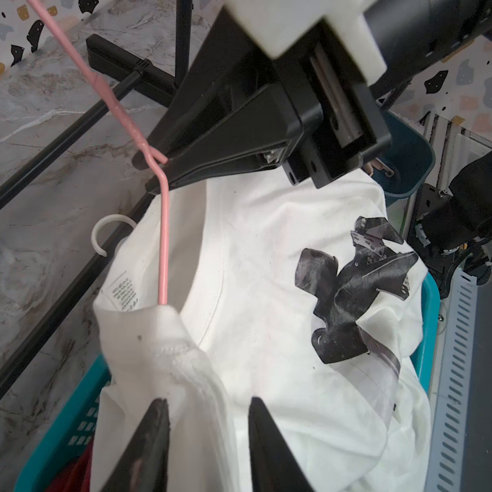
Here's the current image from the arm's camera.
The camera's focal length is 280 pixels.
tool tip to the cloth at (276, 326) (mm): 127
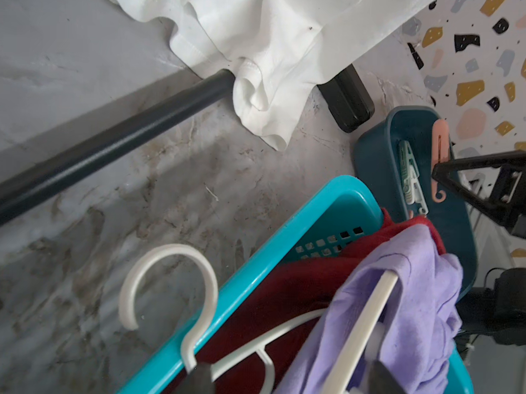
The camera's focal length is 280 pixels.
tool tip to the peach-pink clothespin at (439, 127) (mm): 309
